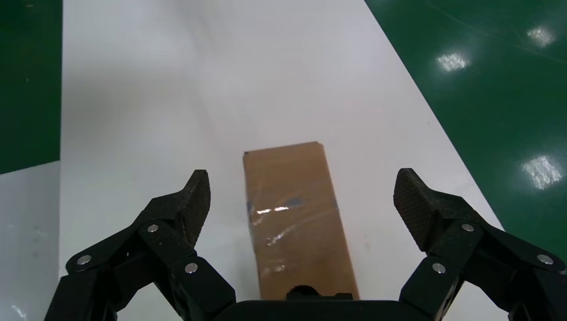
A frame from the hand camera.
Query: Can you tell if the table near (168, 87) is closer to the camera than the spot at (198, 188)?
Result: No.
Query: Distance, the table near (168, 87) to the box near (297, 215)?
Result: 42.8 centimeters.
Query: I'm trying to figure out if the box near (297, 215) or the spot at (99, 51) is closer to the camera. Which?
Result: The box near (297, 215).
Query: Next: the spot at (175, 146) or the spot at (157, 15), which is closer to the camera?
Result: The spot at (175, 146).
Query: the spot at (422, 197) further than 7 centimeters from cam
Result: Yes.
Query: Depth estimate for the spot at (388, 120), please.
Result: 47.9 centimeters.
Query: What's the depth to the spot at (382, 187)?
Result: 43.4 centimeters.
